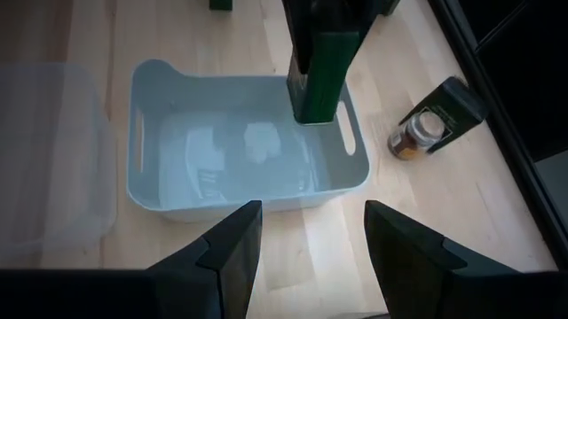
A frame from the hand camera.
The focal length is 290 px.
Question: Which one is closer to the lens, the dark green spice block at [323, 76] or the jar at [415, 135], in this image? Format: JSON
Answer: {"answer": "dark green spice block"}

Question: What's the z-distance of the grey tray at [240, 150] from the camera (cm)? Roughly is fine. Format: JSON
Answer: {"answer_cm": 32}

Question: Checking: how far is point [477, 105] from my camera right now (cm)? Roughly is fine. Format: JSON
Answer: {"answer_cm": 30}

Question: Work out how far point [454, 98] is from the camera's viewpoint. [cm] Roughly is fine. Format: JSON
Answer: {"answer_cm": 30}

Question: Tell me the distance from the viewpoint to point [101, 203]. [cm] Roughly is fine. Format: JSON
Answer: {"answer_cm": 27}

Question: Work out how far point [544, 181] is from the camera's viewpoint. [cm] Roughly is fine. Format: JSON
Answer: {"answer_cm": 36}

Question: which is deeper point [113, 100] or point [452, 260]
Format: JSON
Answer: {"answer": "point [113, 100]"}

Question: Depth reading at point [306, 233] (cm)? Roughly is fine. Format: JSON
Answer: {"answer_cm": 30}

